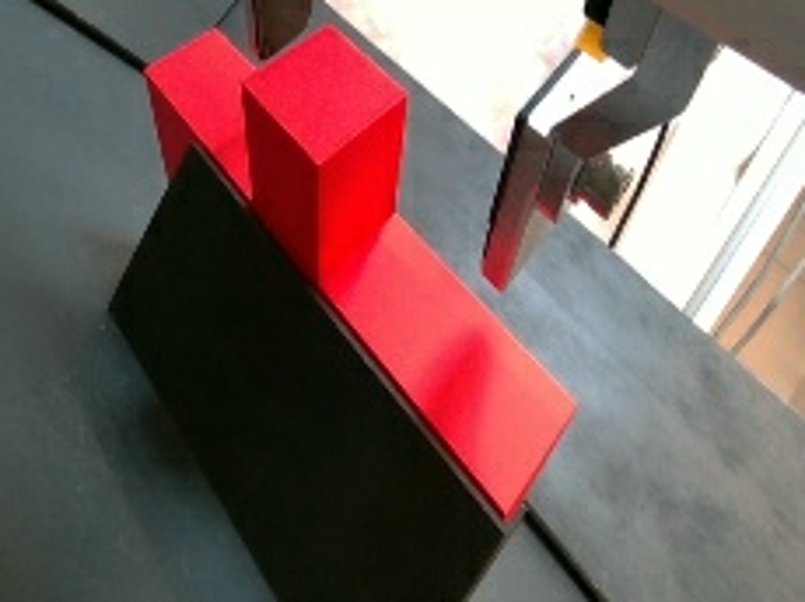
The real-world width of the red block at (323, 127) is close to 2 inches.
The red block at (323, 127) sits 5 inches from the camera.
